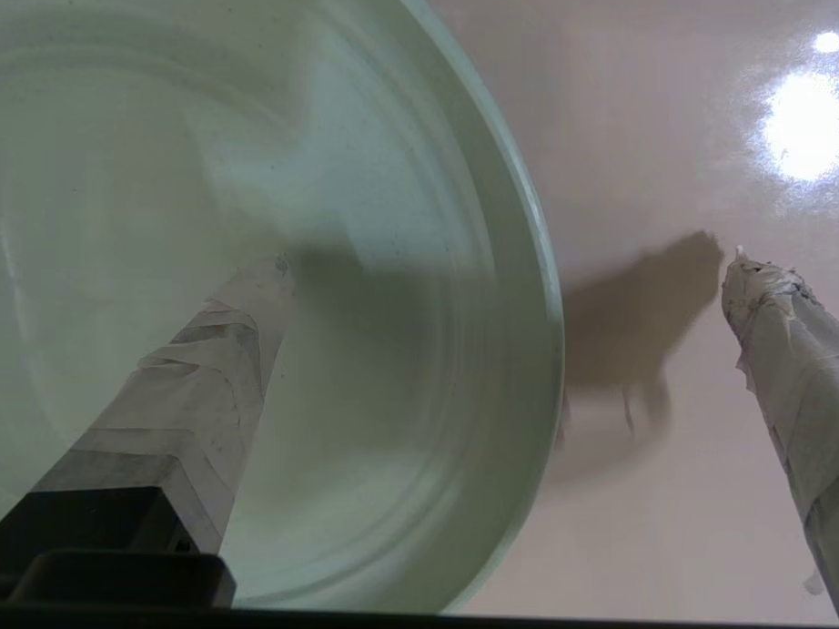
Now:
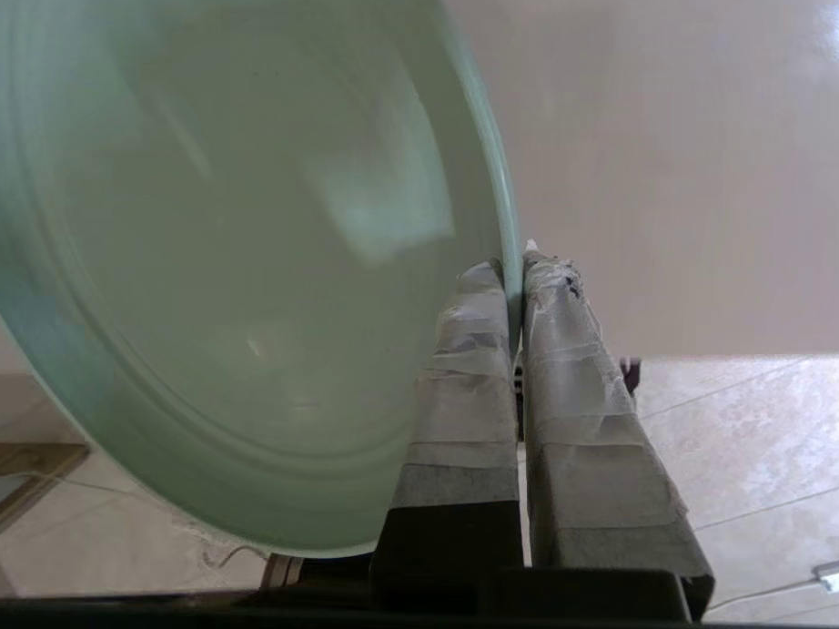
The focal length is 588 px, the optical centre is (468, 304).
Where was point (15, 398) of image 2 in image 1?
out of view
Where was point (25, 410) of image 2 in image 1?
out of view
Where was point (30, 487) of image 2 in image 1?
out of view
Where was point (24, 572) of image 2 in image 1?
out of view
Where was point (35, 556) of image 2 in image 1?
out of view
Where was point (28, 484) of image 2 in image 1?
out of view
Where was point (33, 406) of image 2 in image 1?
out of view
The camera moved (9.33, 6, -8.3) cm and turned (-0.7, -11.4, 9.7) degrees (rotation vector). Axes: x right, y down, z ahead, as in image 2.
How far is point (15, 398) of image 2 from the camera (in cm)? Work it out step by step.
Match in image 1: out of view, so can't triangulate
Depth ≈ 159.9 cm
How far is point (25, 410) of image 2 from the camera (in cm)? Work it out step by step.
Match in image 1: out of view, so can't triangulate
Depth ≈ 161.5 cm
